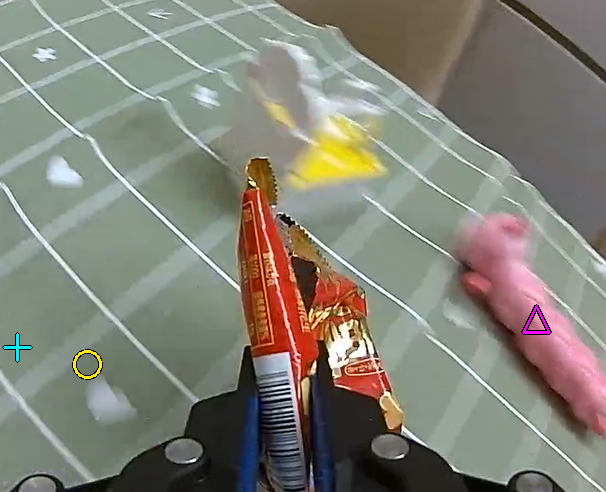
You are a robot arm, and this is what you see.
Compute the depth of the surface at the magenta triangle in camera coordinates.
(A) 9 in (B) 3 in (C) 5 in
A

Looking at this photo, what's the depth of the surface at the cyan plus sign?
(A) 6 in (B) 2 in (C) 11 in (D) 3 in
A

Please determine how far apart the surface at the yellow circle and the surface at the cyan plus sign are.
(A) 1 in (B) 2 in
A

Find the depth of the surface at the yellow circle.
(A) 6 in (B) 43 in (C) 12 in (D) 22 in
A

